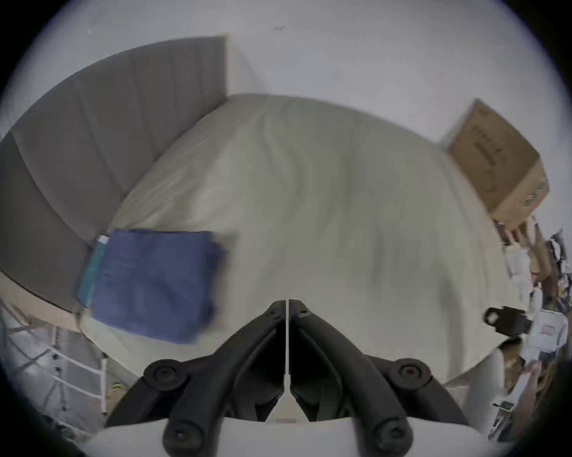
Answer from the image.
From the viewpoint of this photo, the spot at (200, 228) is 300 mm away.
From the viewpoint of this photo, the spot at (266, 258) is 284 mm away.
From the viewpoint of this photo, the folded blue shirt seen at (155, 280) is 220 mm away.
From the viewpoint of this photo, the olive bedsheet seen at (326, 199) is 375 mm away.
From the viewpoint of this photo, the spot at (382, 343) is 222 mm away.
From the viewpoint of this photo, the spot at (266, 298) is 249 mm away.
